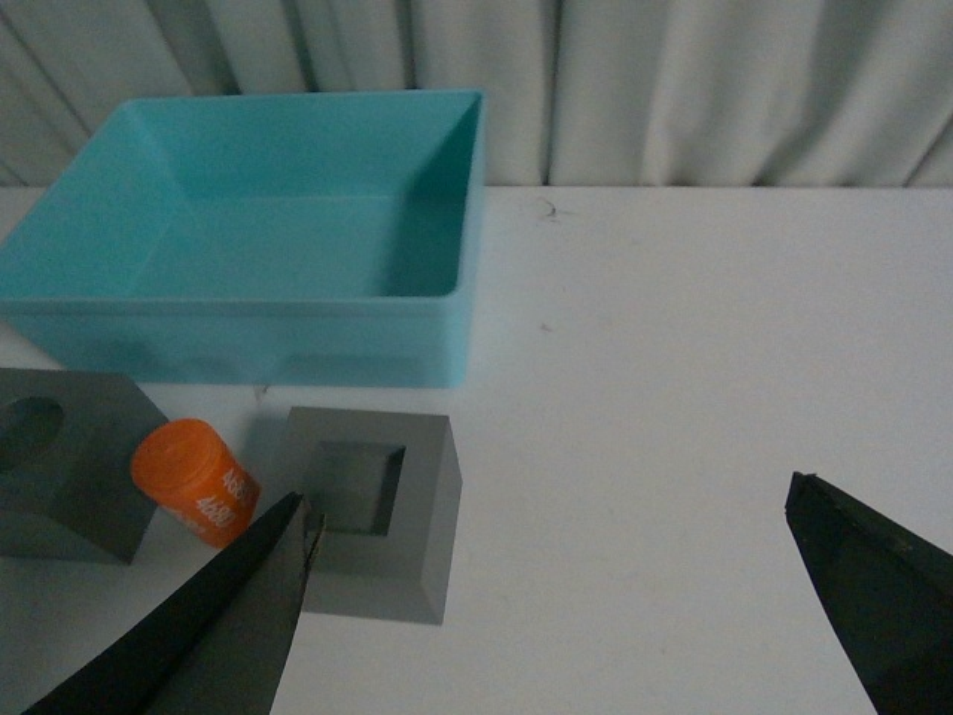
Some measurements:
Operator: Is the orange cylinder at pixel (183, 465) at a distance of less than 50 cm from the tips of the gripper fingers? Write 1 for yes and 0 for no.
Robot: 1
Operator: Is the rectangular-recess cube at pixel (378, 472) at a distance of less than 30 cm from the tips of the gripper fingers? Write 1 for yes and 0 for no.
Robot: 1
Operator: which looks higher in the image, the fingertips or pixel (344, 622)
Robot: the fingertips
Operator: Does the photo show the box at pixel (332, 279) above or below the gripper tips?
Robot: above
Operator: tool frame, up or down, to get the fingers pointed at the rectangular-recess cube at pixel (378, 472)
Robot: down
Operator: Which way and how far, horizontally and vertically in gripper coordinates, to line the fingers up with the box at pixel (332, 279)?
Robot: left by 12.7 cm, down by 11.2 cm
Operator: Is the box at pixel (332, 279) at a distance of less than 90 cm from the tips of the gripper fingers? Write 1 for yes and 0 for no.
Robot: 1
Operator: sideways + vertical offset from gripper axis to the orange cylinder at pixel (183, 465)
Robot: left by 15.7 cm, down by 12.4 cm
